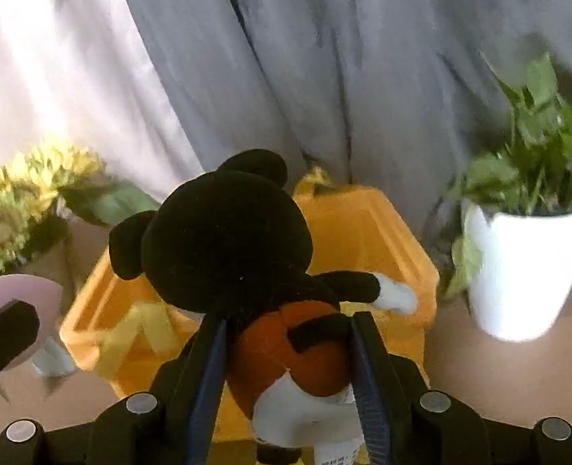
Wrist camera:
camera distance difference the spot at pixel (264, 102) vs the spot at pixel (92, 290) = 9.3 centimeters.
the spot at pixel (129, 449)/the spot at pixel (513, 287) closer to camera = The spot at pixel (129, 449).
camera-to-spot at pixel (106, 180) distance = 48.3 centimeters.
